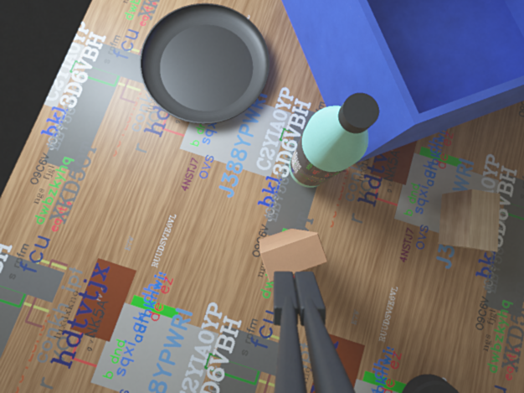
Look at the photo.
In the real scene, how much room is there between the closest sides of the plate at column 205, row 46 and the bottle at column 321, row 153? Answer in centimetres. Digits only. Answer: 10.0
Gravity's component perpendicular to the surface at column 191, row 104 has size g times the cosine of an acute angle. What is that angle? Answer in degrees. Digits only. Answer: 1
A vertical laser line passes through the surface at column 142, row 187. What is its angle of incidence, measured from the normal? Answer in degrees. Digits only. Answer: 0
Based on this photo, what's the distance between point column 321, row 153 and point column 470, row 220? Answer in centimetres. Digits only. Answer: 25.5
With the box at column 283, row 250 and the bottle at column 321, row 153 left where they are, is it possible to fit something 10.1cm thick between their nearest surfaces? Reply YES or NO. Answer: NO.
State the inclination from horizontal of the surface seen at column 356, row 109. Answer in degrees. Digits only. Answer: 0
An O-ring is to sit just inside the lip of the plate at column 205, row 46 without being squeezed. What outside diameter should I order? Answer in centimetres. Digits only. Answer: 20.2
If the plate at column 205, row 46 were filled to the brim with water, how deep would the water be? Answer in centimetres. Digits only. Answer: 1.5
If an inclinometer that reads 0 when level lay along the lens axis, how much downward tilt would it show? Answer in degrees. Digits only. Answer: 84
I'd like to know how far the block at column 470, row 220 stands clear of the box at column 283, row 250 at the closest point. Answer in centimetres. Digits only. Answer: 22.5
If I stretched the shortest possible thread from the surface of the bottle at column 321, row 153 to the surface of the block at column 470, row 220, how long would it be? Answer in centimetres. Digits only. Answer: 18.5
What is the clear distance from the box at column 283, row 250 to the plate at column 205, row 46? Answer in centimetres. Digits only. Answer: 19.2
